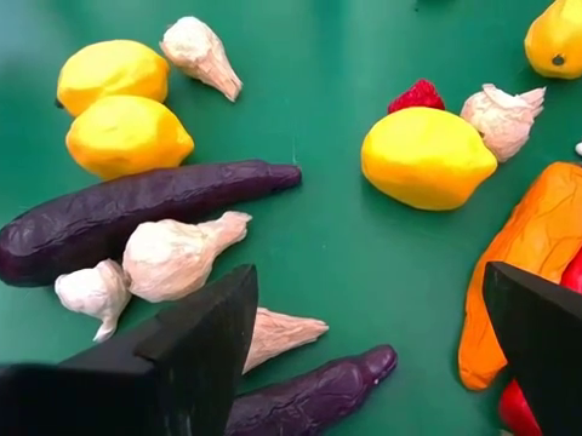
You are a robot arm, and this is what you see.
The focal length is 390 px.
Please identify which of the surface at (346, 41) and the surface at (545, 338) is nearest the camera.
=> the surface at (545, 338)
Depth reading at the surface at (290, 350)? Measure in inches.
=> about 8.0 in
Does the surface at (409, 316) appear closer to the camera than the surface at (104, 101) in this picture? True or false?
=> true
